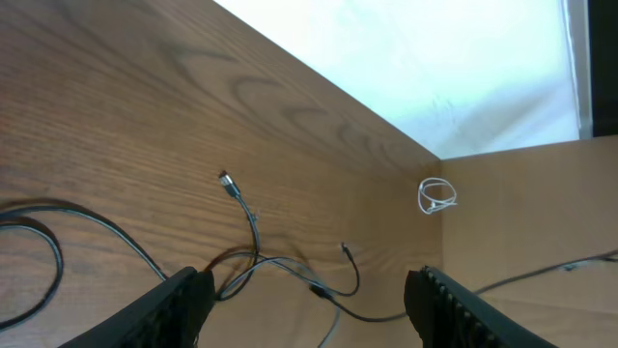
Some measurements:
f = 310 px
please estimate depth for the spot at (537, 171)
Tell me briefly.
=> 84.7 cm, roughly.
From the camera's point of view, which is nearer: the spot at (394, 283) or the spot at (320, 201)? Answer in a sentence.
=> It's the spot at (320, 201).
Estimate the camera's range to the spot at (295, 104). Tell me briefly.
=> Somewhere near 52.3 cm.
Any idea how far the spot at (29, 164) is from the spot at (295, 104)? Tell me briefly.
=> 35.3 cm
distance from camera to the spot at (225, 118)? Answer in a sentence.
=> It's 41.4 cm away.
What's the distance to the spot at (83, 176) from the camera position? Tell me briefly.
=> Close to 28.8 cm.
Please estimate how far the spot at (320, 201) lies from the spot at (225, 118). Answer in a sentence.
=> They're about 21.7 cm apart.
